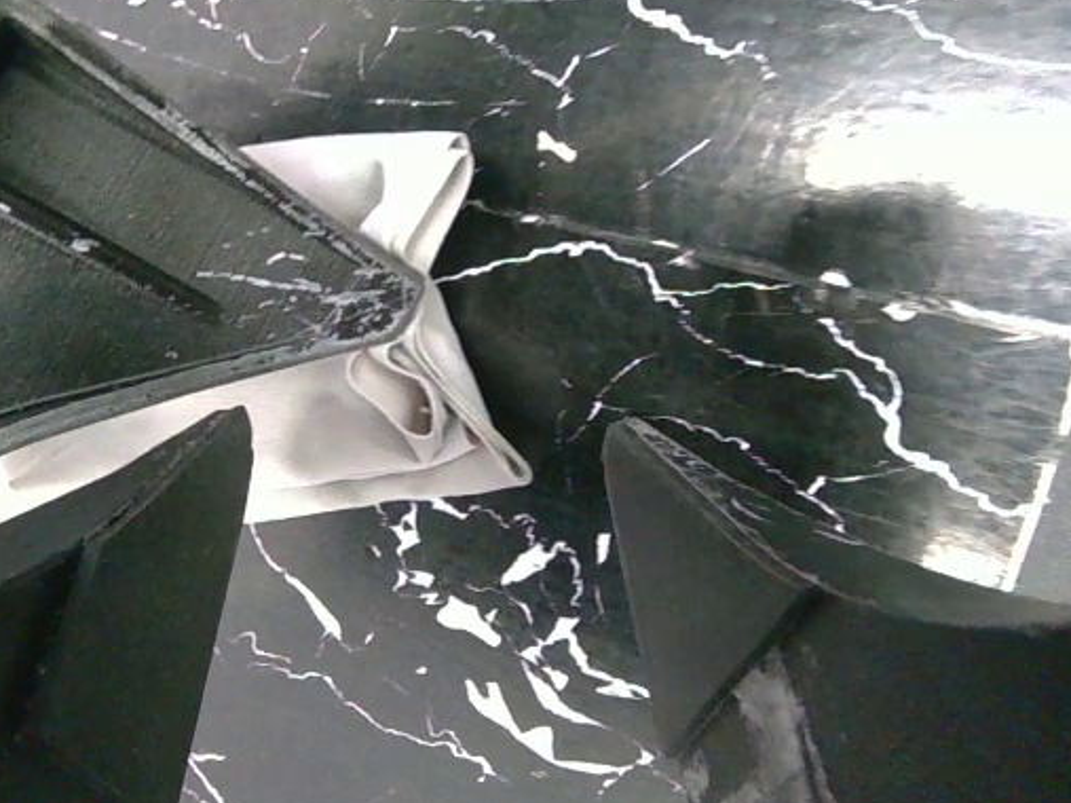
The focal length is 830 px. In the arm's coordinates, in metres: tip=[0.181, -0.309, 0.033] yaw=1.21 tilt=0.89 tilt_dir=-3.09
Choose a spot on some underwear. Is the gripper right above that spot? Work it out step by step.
Underwear: at (349, 432)
Spot straight below the gripper: (460, 426)
Gap right in the image ≈ -0.026 m
Gap up in the image ≈ -0.004 m
Image right, in the arm's axes = (cos(yaw), sin(yaw)) = (cos(1.21), sin(1.21)) = (0.353, 0.936)
Image up, in the arm's axes = (-sin(yaw), cos(yaw)) = (-0.936, 0.353)
Move = gap right × image right + gap up × image up = -0.026 × (0.353, 0.936) + (-0.004) × (-0.936, 0.353) = (-0.005, -0.026) m
New position = tip + move = (0.181, -0.309) + (-0.005, -0.026) = (0.176, -0.335) m
Length of the move = √((-0.005)² + (-0.026)²) = 0.026 m
Lined up (within 0.02 m)? 0.026 ≥ 0.02, so no
